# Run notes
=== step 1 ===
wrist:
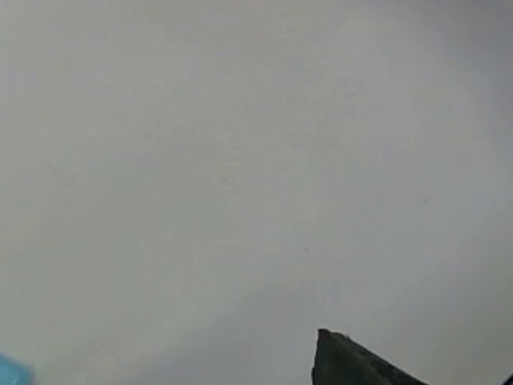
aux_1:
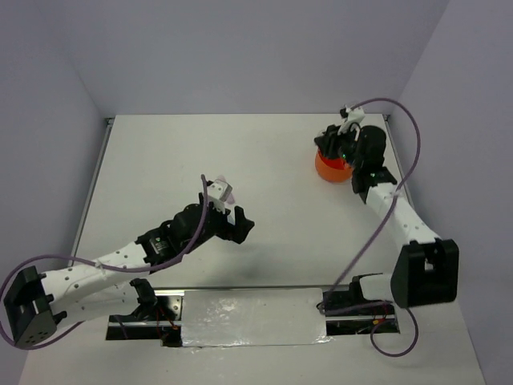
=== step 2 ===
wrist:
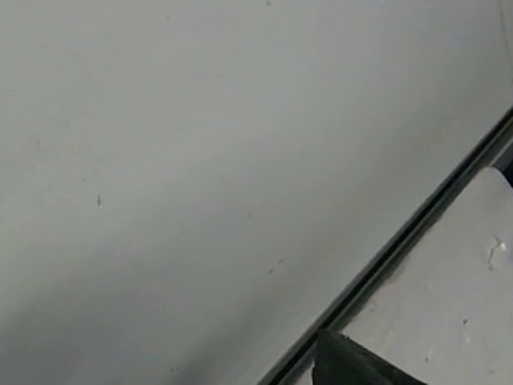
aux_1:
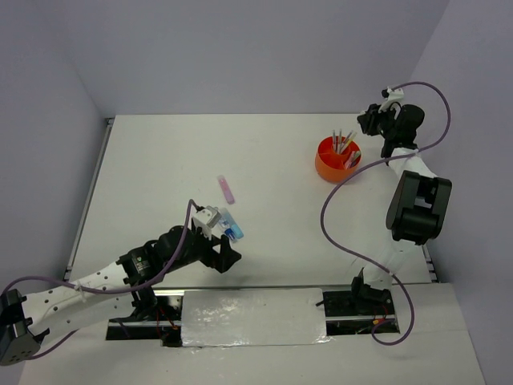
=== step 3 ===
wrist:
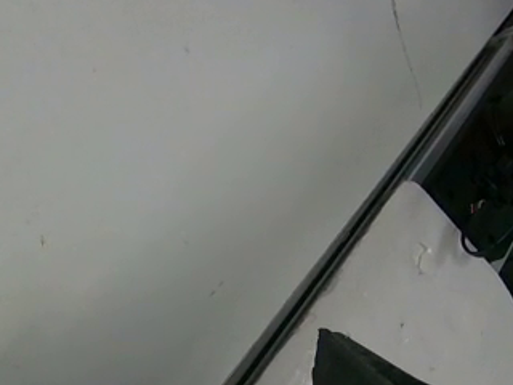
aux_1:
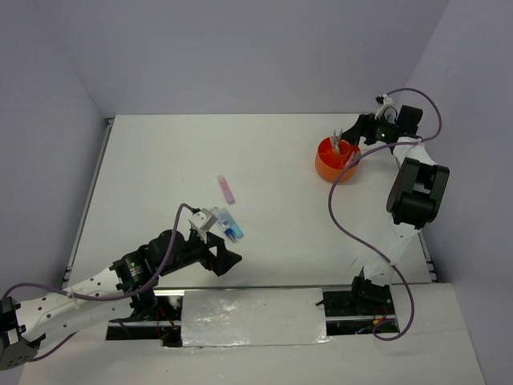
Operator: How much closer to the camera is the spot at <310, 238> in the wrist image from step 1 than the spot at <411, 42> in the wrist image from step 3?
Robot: 9.4 cm
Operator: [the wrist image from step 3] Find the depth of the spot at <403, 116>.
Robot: 44.1 cm
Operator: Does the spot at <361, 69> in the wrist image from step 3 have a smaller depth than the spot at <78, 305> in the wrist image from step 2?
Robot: No
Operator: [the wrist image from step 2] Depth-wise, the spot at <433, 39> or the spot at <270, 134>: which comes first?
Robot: The spot at <270, 134>
